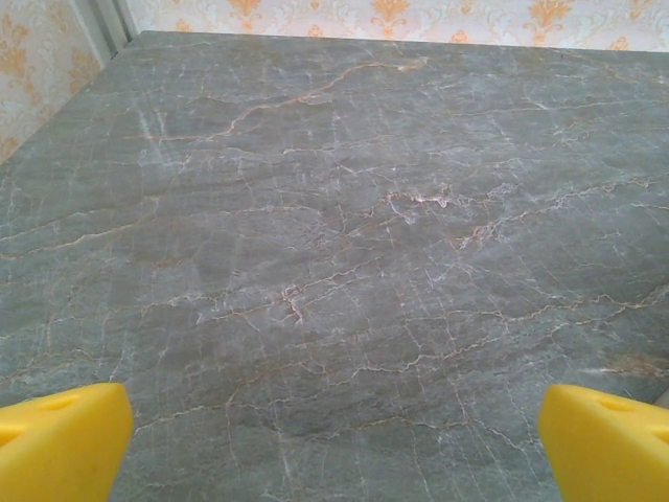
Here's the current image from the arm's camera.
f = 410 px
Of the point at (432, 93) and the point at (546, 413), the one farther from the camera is the point at (432, 93).
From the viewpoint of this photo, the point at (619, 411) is 76 mm away.
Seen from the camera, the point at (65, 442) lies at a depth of 73 mm.
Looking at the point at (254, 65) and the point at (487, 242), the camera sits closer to the point at (487, 242).
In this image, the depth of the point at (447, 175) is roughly 259 mm.
